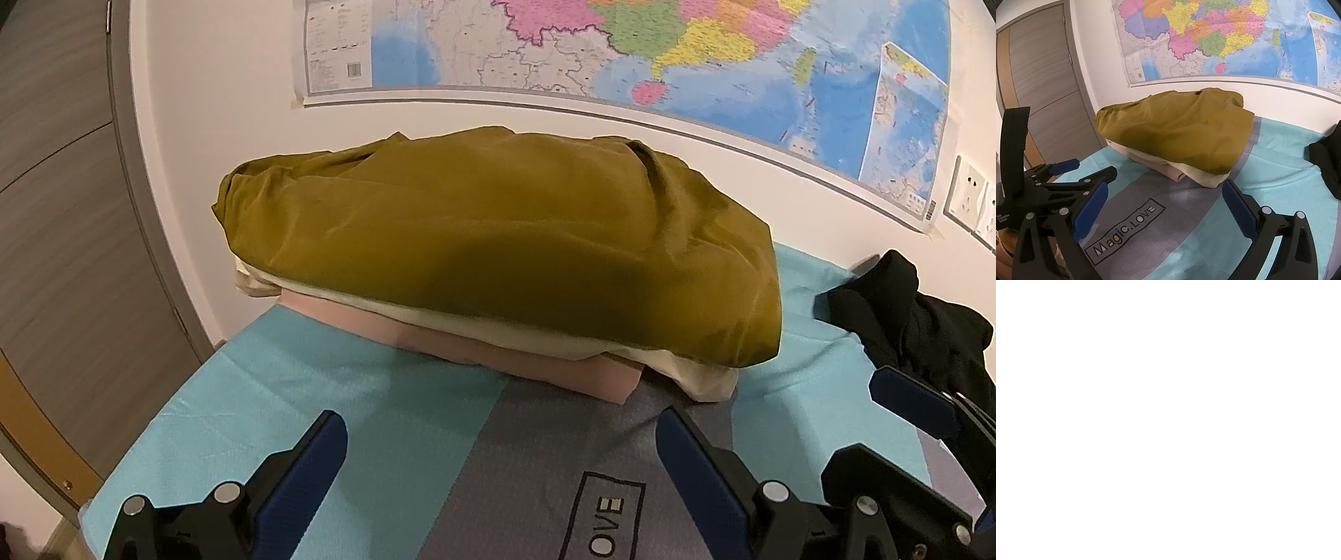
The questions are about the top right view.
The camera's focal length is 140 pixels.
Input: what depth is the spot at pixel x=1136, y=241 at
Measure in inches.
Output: Estimated at 6.7 in.
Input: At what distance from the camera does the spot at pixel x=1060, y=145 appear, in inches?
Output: I'd estimate 40.2 in.
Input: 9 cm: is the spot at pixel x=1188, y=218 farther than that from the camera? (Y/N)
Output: Y.
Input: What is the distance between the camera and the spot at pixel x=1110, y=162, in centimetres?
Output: I'd estimate 37.5 cm.
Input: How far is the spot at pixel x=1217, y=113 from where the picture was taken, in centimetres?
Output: The spot at pixel x=1217, y=113 sits about 22.8 cm away.
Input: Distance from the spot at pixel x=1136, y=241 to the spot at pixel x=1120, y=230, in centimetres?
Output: Just about 3.5 cm.
